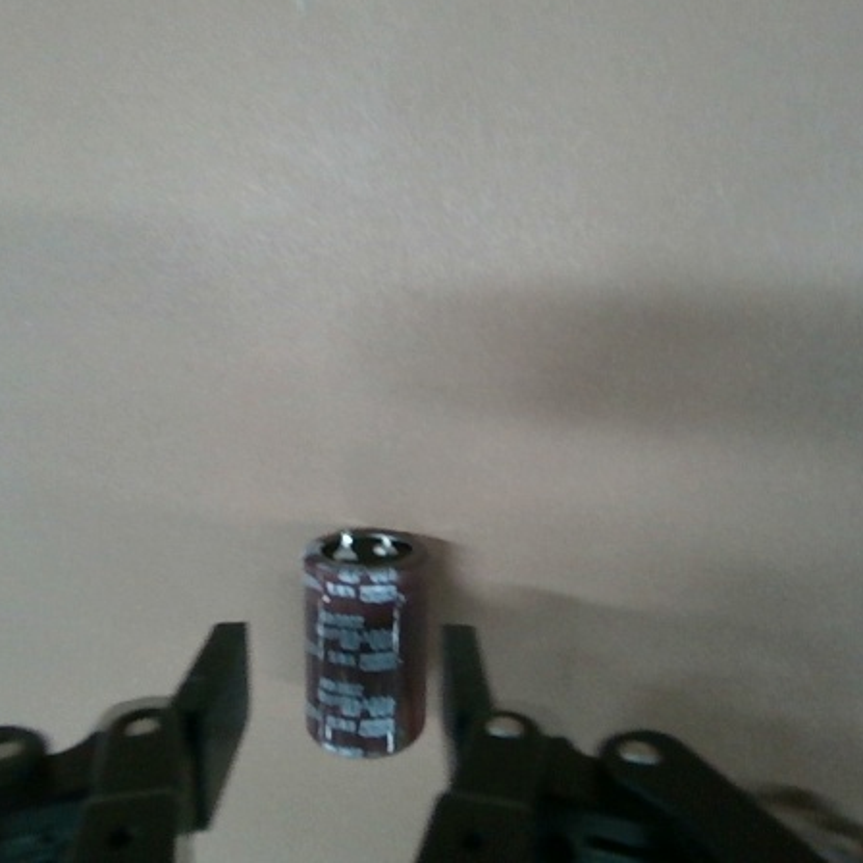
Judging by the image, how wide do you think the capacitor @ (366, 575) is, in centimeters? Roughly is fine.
3 centimeters

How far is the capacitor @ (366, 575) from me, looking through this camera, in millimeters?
164 millimeters

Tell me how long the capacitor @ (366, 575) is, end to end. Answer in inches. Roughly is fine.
2 inches

